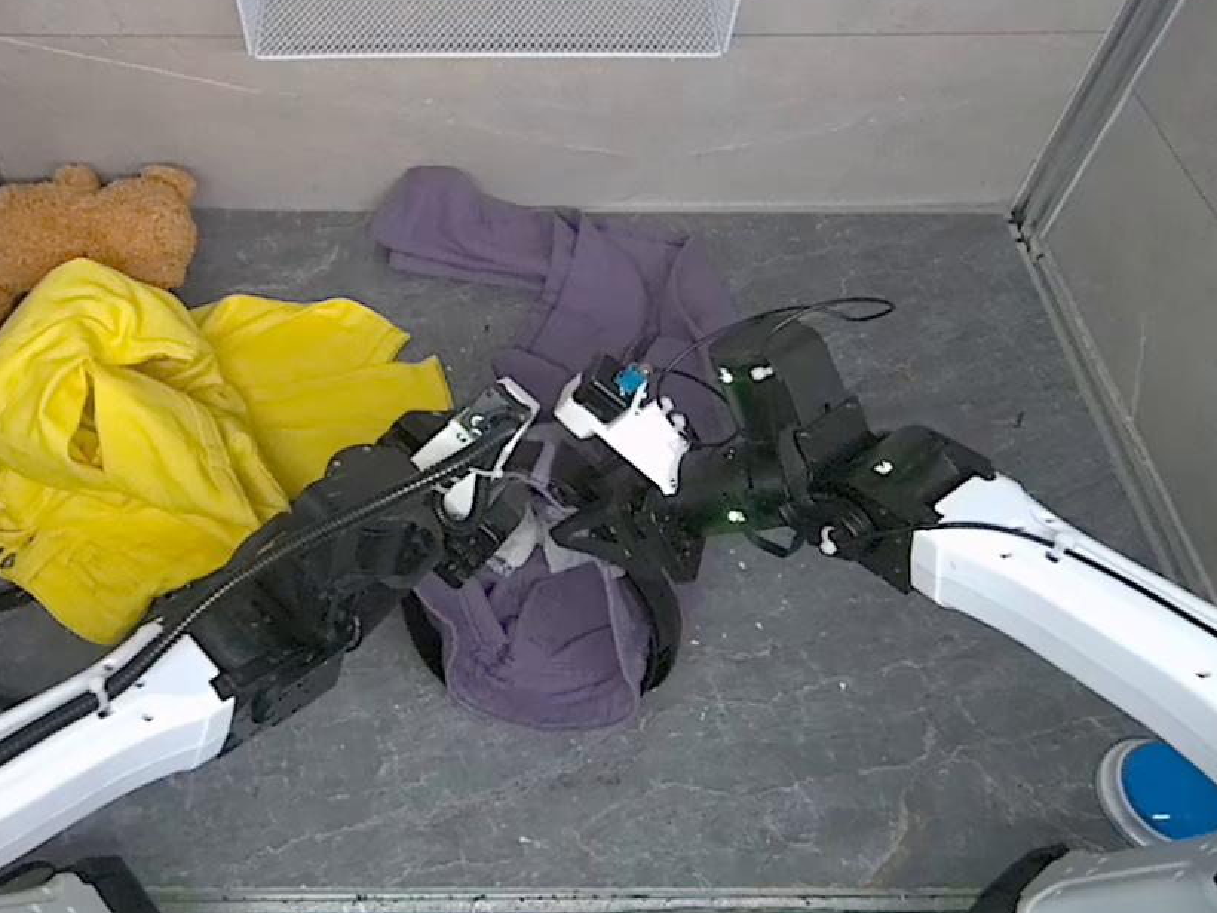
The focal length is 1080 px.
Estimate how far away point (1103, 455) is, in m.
1.067
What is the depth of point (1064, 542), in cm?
53.0
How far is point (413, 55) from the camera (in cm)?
109.5
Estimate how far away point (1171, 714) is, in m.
0.473
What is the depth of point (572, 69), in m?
1.115
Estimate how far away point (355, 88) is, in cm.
113.9
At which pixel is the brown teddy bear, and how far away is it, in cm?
(147, 224), 108.8 cm
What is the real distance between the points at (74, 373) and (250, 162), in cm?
40.6
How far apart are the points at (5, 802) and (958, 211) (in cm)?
114.6
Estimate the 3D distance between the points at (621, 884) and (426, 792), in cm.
15.9
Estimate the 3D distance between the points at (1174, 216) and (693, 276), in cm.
45.6
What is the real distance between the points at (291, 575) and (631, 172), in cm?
75.3
